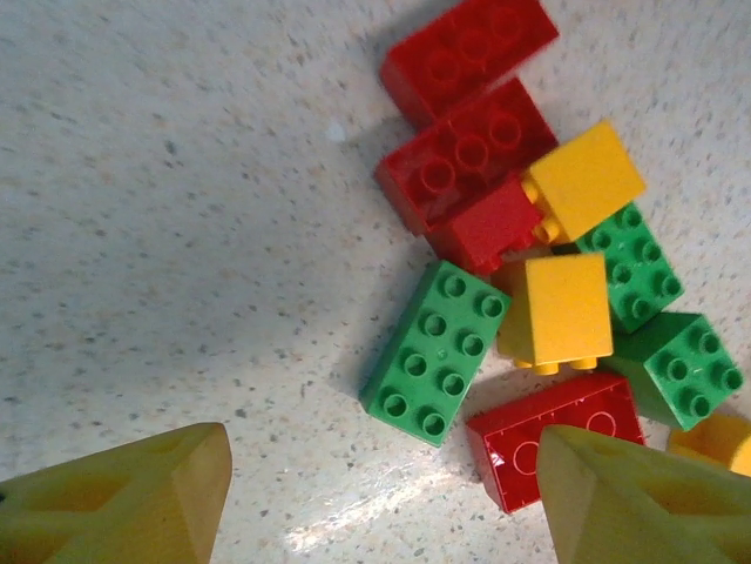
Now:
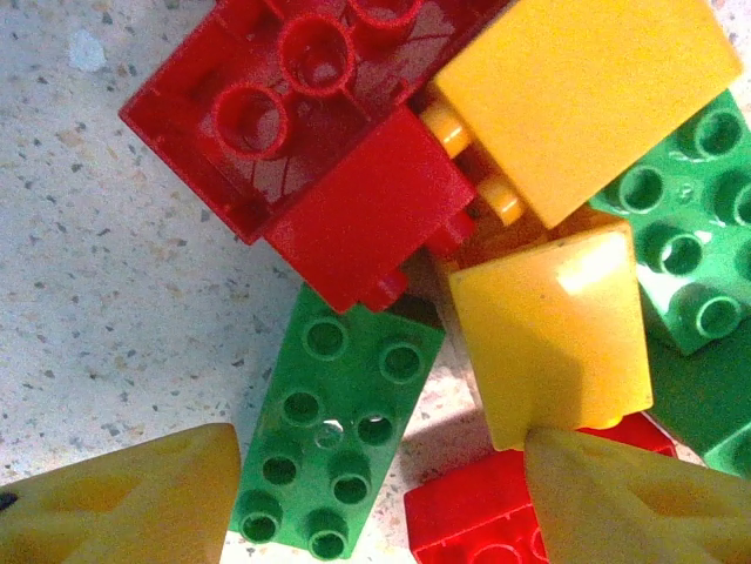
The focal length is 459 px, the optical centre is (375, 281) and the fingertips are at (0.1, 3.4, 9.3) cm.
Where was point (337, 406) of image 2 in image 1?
[453, 329]
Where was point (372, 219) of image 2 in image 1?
[493, 225]
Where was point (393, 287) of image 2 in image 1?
[497, 262]
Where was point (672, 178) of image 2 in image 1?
[615, 236]
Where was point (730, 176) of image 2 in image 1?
[639, 240]
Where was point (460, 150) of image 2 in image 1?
[534, 202]
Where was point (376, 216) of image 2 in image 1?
[495, 224]
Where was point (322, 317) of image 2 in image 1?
[455, 275]
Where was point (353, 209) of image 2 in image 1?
[486, 219]
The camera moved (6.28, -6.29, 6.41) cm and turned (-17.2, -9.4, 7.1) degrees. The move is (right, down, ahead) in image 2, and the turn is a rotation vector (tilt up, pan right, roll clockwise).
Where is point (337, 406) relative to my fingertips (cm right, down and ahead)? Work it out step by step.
In image 1: (453, 329)
Lens distortion: small
Corrected for the turn = (453, 329) rotated by (17.2, 9.4, -7.1) degrees = (533, 173)
Disparity in y = 173 − 406 = -233 px
Pixels from centre = 173 − 281 = -108 px
Depth = (focal length × move down − pixels from centre × move ahead) ÷ disparity = (459 × (-6.29) − (-108) × 6.41) ÷ (-233) = (-2887.11 − (-692.28)) ÷ (-233) = -2194.83 ÷ (-233) = 9.4 cm
Right of the camera = (x − centre x) × depth ÷ focal length = (337 − 375) × 9.4 ÷ 459 = -0.8 cm
Down from the camera = (y − centre y) × depth ÷ focal length = (406 − 281) × 9.4 ÷ 459 = 2.6 cm
Offset = (right, down, depth) − fingertips = (-0.8, 2.6, 9.4) − (0.1, 3.4, 9.3) = (-0.9, -0.8, 0.1) cm
Between the fingers? yes
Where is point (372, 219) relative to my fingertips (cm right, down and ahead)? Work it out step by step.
In image 1: (493, 225)
Lens distortion: small
Corrected for the turn = (493, 225) rotated by (17.2, 9.4, -7.1) degrees = (575, 44)
Disparity in x = 575 − 372 = 203 px
Pixels from centre = 575 − 375 = 200 px
Depth = (focal length × move right − pixels from centre × move ahead) ÷ disparity = (459 × 6.28 − 200 × 6.41) ÷ 203 = (2882.52 − 1282) ÷ 203 = 1600.52 ÷ 203 = 7.9 cm
Right of the camera = (x − centre x) × depth ÷ focal length = (372 − 375) × 7.9 ÷ 459 = -0.1 cm
Down from the camera = (y − centre y) × depth ÷ focal length = (219 − 281) × 7.9 ÷ 459 = -1.1 cm
Offset = (right, down, depth) − fingertips = (-0.1, -1.1, 7.9) − (0.1, 3.4, 9.3) = (-0.2, -4.5, -1.4) cm
Between the fingers? no
